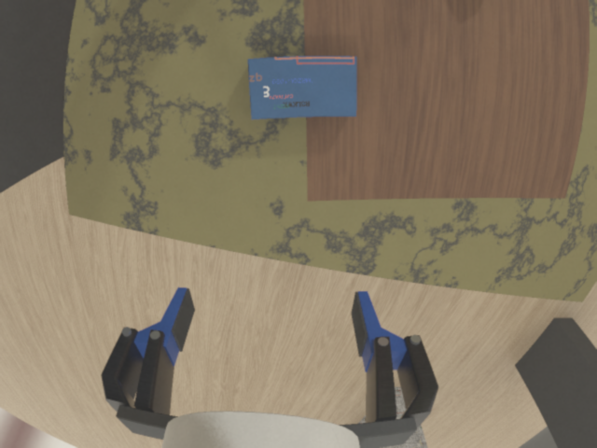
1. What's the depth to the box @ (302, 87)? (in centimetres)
20.7
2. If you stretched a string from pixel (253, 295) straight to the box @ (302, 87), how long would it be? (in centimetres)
98.7
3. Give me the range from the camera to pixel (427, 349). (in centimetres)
132.6
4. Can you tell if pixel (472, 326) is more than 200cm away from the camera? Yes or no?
No
